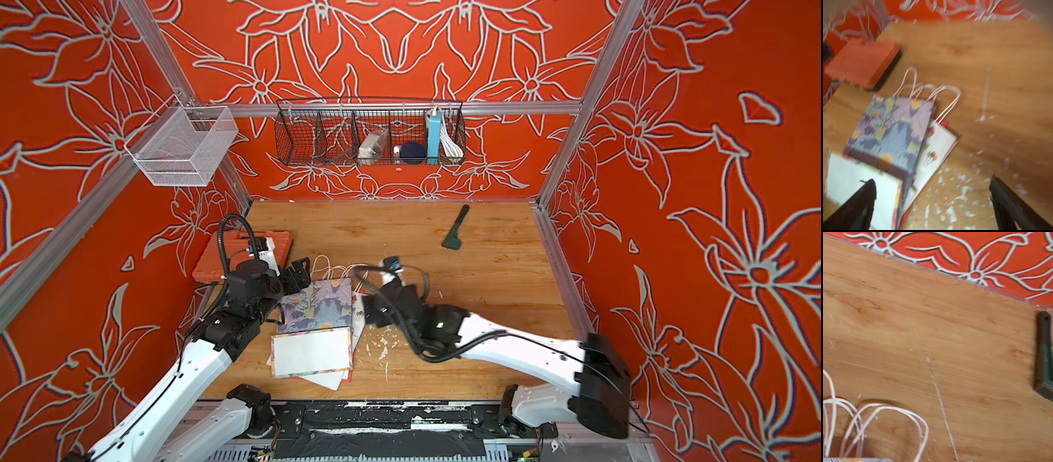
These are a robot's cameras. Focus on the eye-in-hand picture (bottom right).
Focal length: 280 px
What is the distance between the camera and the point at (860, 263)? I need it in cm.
48.9 centimetres
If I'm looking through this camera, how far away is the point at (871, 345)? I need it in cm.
40.9 centimetres
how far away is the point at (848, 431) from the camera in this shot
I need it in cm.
31.3 centimetres
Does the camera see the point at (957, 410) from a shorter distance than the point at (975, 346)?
yep
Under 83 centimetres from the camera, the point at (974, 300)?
yep
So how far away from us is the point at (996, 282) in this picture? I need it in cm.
71.4 centimetres
